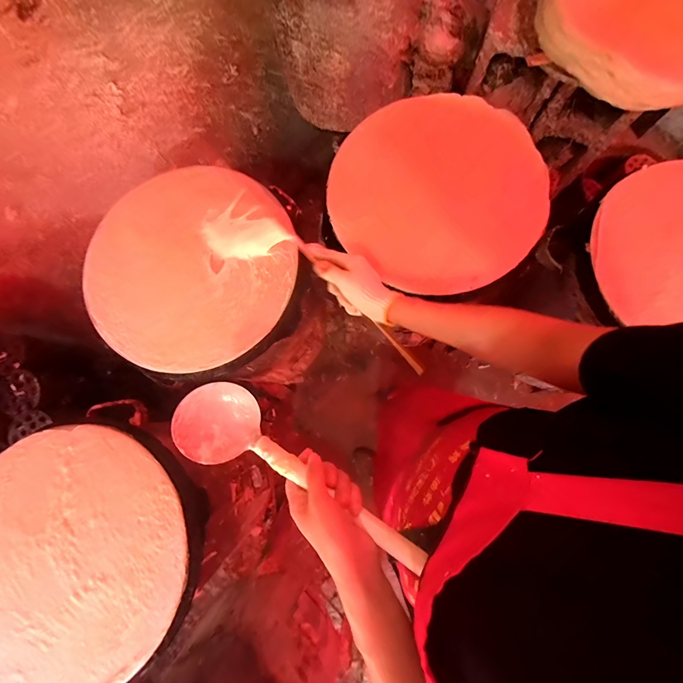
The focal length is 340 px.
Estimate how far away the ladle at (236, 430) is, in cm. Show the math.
Edge pixels: (170, 423), (427, 554)
Physical size ≈ 31.0 cm
Size in pixels = √((427 - 170)² + (554 - 423)²) = 288 px
Depth = focal length × physical size / size in pixels = 340 × 31.0 / 288 = 36.6 cm
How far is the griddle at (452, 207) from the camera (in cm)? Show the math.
Edge pixels: (325, 194), (550, 194)
Physical size ≈ 39.7 cm
Size in pixels = 550 - 325 = 225 px
Depth = focal length × physical size / size in pixels = 340 × 39.7 / 225 = 60.0 cm
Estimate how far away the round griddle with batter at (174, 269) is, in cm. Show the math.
Edge pixels: (82, 272), (299, 272)
Physical size ≈ 36.9 cm
Size in pixels = 299 - 82 = 217 px
Depth = focal length × physical size / size in pixels = 340 × 36.9 / 217 = 57.8 cm
